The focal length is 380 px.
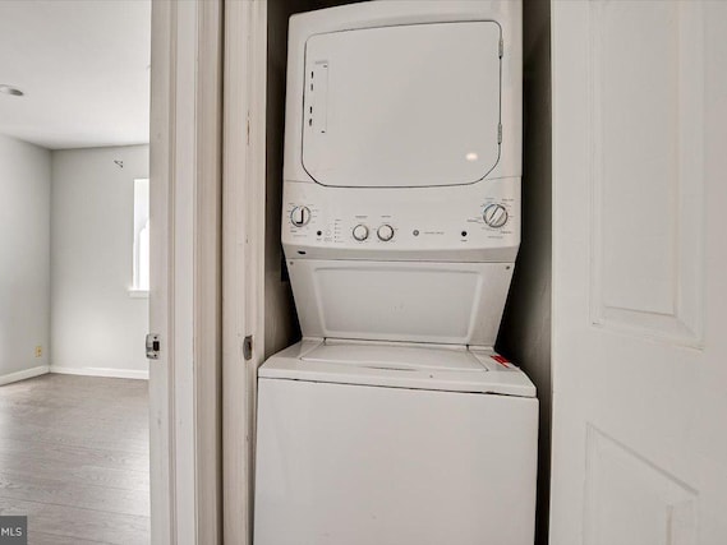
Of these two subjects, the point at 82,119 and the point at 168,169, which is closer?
the point at 168,169

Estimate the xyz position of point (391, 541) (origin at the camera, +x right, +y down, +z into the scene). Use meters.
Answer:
(0.06, 0.62, 0.88)

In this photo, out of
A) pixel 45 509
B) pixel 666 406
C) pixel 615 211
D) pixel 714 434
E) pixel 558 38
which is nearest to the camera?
pixel 714 434

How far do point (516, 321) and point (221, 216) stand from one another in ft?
3.21

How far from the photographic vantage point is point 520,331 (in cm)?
123

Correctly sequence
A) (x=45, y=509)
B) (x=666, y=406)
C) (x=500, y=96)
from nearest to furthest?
(x=666, y=406)
(x=500, y=96)
(x=45, y=509)

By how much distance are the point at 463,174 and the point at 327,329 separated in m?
0.65

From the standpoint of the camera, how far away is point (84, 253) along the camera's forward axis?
13.4 feet

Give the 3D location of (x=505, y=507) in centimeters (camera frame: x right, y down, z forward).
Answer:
(31, 52, 85)

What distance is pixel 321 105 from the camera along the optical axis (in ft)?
3.63

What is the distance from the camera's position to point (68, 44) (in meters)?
2.25

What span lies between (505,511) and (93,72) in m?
3.42

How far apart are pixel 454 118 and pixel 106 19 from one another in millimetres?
2186

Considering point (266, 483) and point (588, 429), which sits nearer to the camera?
point (588, 429)

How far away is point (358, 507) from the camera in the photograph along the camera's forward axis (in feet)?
2.93

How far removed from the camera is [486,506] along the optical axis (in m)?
0.85

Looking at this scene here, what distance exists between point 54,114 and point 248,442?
3807 millimetres

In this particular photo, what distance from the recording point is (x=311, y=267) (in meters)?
1.16

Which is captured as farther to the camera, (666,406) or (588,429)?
(588,429)

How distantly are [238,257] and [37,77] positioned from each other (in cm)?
296

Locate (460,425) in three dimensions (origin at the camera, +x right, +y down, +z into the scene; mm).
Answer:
(218, 347, 866)

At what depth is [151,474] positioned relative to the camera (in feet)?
3.05

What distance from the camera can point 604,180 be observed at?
2.18ft
